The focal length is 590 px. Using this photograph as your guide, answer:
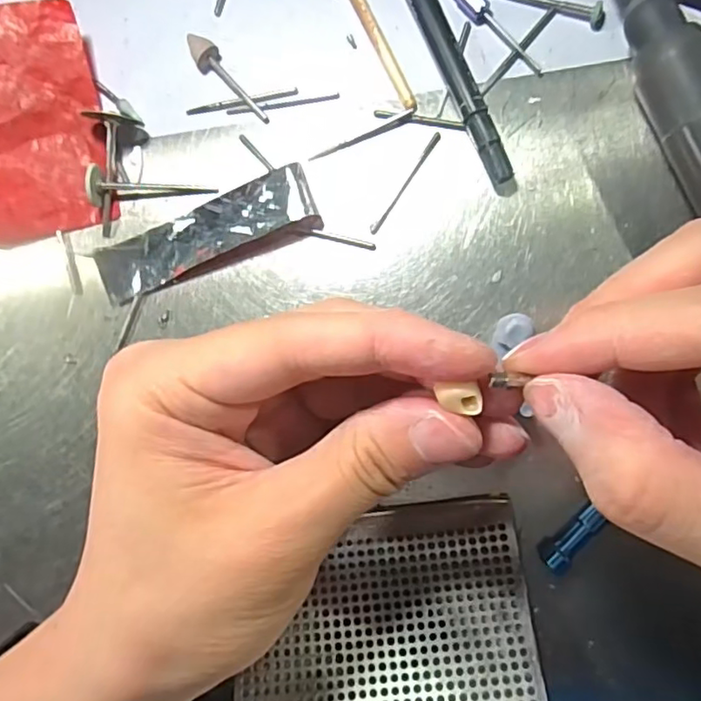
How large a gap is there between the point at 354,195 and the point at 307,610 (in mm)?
147

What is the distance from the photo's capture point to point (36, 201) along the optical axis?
0.23 meters

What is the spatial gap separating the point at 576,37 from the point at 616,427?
0.544 ft

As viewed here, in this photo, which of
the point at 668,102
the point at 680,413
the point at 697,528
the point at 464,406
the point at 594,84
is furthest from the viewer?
the point at 594,84

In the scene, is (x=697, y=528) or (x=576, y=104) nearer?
(x=697, y=528)

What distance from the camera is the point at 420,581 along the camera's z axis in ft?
0.68

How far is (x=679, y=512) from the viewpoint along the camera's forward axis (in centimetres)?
11.4

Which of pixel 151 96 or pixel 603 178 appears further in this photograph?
pixel 151 96

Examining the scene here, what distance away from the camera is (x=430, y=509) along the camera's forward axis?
21.0 cm

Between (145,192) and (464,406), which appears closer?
(464,406)

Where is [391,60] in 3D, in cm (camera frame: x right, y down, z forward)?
(1.6, -11.0, 21.7)

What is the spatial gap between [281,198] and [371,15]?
7.9 centimetres

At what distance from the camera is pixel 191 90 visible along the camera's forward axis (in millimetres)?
229

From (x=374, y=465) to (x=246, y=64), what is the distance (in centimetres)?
16.6

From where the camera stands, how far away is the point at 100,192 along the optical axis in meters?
0.22

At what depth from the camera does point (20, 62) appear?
218 mm

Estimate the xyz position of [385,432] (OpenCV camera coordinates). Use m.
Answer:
(0.009, 0.020, 0.146)

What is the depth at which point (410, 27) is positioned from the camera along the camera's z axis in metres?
0.22

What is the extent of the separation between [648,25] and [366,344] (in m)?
0.15

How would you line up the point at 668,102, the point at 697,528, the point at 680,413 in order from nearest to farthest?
1. the point at 697,528
2. the point at 680,413
3. the point at 668,102

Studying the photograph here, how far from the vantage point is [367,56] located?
22.0 centimetres

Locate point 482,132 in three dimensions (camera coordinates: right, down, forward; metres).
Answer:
(0.047, -0.077, 0.204)

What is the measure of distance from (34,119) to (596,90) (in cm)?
21.1
